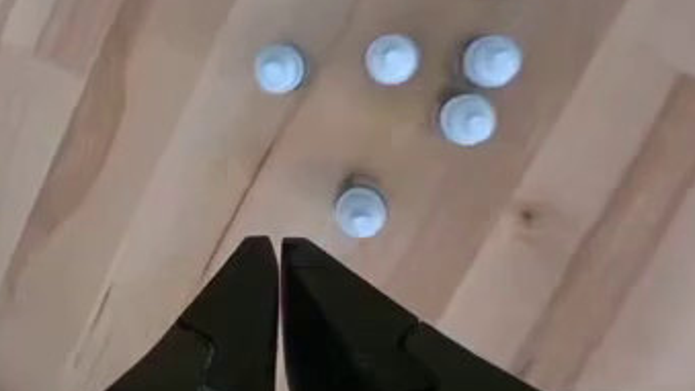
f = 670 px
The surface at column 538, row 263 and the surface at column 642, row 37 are 9 cm apart.
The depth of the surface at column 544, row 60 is 27 cm.
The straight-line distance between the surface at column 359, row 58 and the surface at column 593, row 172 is 10 cm.
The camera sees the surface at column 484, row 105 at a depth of 24 cm.
